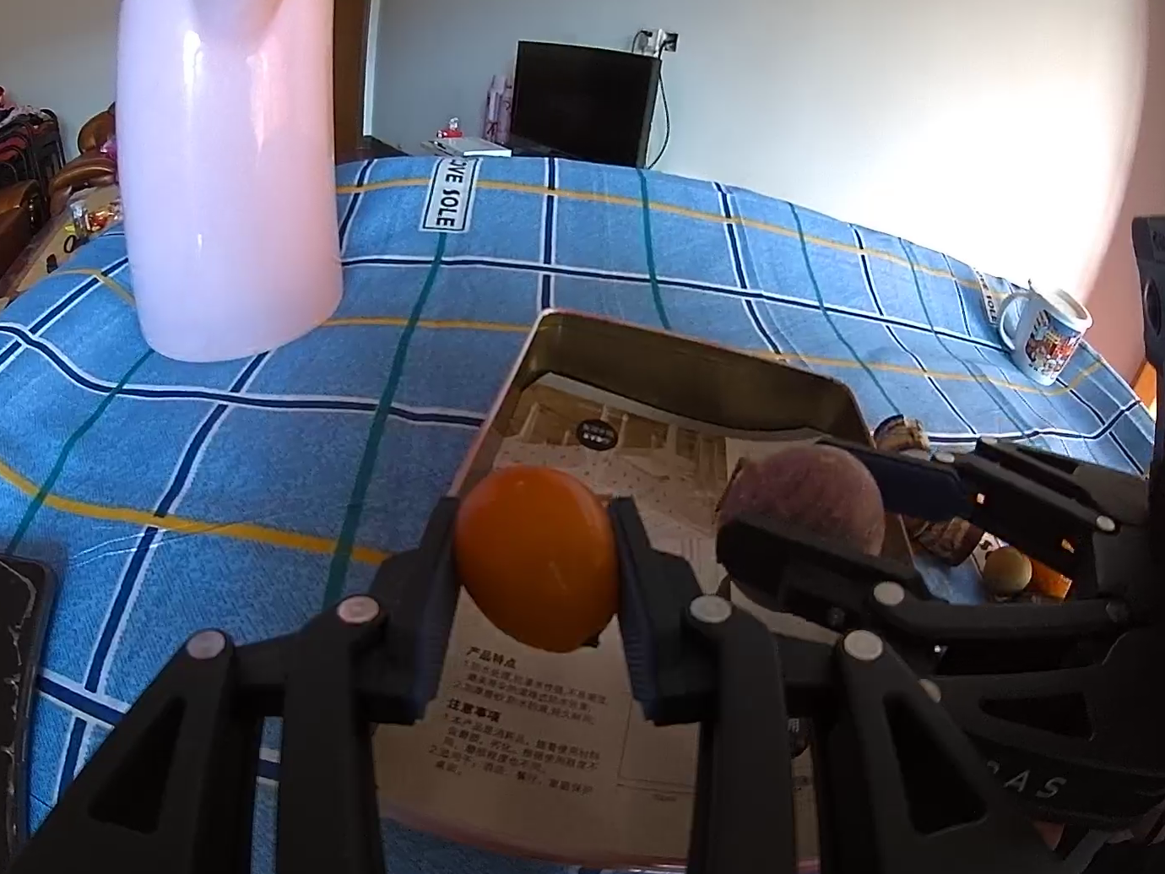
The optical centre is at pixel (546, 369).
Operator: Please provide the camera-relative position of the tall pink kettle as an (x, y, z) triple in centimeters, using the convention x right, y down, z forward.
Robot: (-13.6, -15.4, 15.6)
